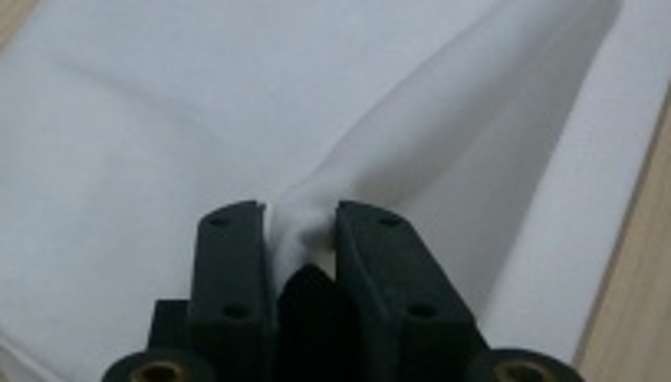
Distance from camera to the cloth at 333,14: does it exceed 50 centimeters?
Nope
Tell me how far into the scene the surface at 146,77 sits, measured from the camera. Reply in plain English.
Roughly 20.9 centimeters from the viewpoint.
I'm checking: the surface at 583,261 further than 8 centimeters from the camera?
Yep
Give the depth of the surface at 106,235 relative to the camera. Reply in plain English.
I'd say 17.9 centimeters.
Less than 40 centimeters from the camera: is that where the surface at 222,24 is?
Yep
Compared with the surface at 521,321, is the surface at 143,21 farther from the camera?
Yep
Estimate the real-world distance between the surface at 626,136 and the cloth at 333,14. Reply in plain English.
They're about 8.5 centimeters apart.
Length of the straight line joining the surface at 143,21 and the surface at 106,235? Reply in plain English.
Around 7.9 centimeters.
